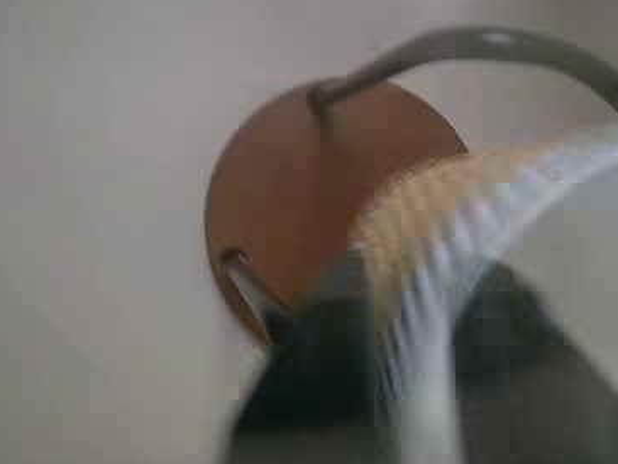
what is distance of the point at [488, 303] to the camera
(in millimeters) 69mm
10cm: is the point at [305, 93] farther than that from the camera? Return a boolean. true
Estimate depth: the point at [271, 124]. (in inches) 9.4in
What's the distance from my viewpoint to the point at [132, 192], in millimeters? 237mm
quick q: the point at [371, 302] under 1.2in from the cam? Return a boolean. false
